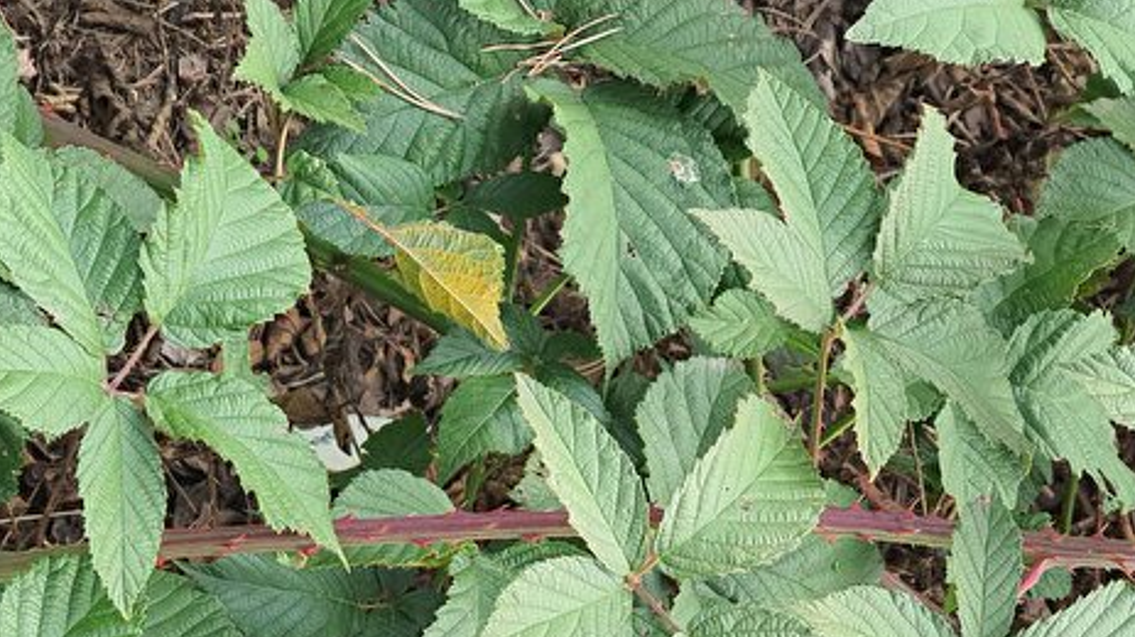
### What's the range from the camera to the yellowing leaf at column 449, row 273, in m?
0.784 m

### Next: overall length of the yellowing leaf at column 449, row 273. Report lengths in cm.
5.6 cm

